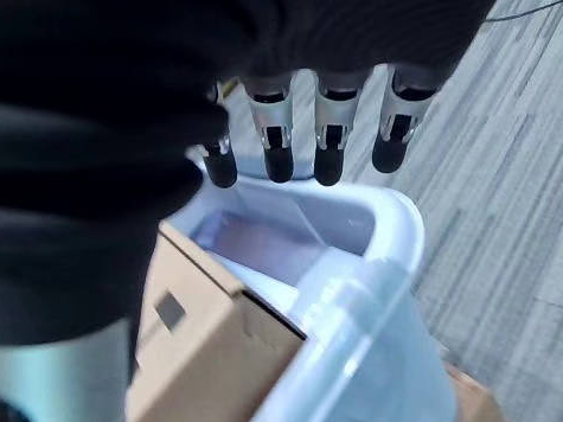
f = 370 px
the surface at column 300, row 409 z distance from camera: 0.227 m
larger camera distance the surface at column 403, row 281 or the surface at column 121, row 141: The surface at column 403, row 281
distance camera to the surface at column 85, row 294: 0.087 m
the surface at column 251, row 359 distance to camera: 0.228 m
